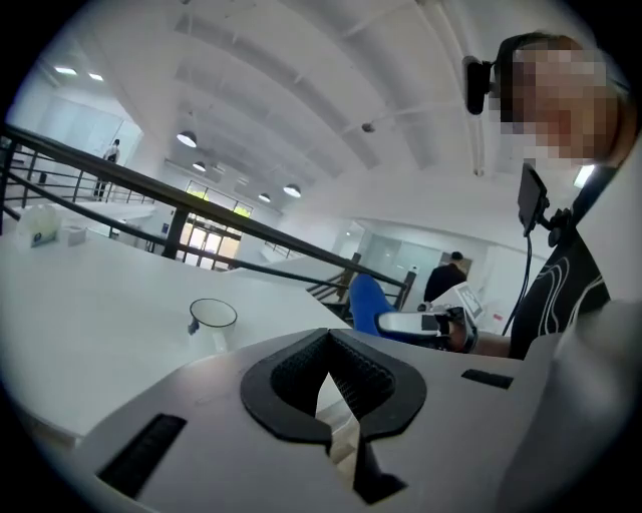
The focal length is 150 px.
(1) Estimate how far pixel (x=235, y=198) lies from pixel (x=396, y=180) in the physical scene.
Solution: Approximately 5.40 m.
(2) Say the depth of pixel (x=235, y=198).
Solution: Approximately 5.04 m.
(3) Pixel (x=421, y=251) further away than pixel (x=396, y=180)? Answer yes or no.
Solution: Yes.
